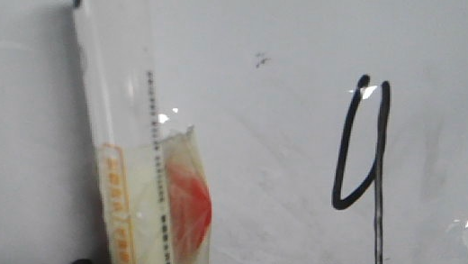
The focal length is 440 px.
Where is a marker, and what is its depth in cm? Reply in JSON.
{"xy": [112, 18], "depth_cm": 8.7}
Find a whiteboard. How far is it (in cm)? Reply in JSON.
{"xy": [262, 52], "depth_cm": 12.7}
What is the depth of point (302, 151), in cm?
14.1
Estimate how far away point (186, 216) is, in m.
0.120
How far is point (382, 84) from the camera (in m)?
0.146
